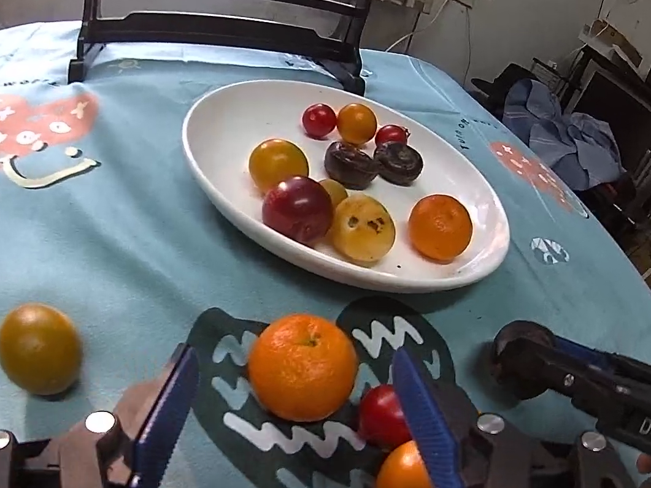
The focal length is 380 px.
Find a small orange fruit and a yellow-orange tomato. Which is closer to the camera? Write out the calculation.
Small orange fruit: pixel (302, 365), depth ≈ 14.0 cm
Yellow-orange tomato: pixel (357, 121), depth ≈ 31.7 cm
Compare the depths: 14.0 < 31.7
Answer: small orange fruit
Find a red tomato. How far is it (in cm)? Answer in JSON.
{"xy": [385, 428], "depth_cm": 14.3}
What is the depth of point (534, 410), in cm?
18.1
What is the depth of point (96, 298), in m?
0.17
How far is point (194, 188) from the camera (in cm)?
23.8
